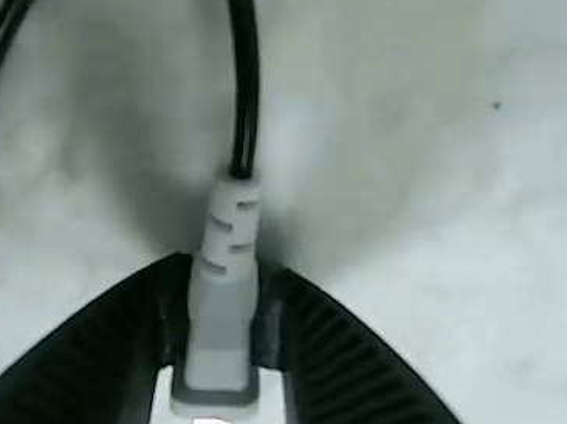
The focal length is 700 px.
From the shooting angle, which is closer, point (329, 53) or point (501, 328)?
point (329, 53)

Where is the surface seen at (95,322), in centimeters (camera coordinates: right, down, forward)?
(-2.9, 1.7, 10.8)

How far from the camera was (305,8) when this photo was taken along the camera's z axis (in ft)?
0.294

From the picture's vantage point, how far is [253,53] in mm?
94

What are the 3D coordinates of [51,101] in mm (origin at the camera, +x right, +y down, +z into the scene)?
(-36, -17, 105)

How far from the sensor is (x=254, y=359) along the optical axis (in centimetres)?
12.0

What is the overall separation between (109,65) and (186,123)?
0.014m

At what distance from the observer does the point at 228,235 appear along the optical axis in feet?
0.354

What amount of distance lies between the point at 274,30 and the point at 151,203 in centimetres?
3.8

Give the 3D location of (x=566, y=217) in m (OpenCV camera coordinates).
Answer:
(0.040, 0.001, 0.103)

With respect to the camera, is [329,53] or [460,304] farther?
[460,304]

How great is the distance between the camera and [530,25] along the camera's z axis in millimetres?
87

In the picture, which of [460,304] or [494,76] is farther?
[460,304]

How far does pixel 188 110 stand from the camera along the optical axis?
10.3 cm

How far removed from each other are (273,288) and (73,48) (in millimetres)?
50

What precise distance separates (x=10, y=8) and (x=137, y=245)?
4.4 centimetres

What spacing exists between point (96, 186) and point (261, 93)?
3.4 cm

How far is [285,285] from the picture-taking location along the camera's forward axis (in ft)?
0.381

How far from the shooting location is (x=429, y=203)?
106mm

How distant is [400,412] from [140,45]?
61 millimetres

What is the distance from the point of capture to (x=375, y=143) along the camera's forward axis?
0.101 metres
